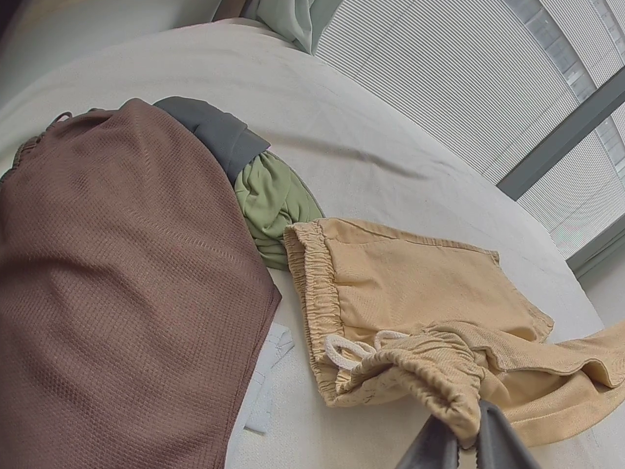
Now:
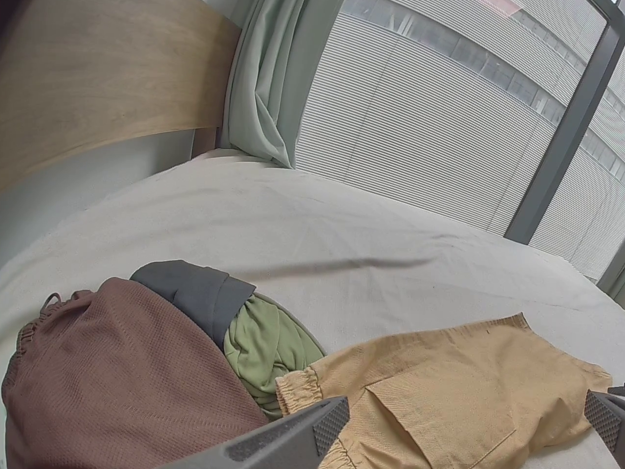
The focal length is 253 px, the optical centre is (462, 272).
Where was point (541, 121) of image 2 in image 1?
[567, 92]
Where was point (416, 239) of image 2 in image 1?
[417, 157]
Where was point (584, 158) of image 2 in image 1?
[595, 144]
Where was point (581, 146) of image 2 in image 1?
[596, 131]
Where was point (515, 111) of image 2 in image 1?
[546, 73]
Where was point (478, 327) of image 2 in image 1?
[459, 247]
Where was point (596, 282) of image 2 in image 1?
[566, 258]
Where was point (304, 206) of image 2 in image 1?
[318, 92]
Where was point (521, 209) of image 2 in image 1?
[519, 167]
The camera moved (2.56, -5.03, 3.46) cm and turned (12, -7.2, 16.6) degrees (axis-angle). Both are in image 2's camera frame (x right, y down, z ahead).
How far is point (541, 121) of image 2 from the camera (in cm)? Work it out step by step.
In image 1: (567, 92)
Lens distortion: too large to triangulate
Estimated depth ≈ 126.6 cm
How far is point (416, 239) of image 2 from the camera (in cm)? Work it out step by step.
In image 1: (417, 157)
Lens distortion: too large to triangulate
Estimated depth ≈ 72.9 cm
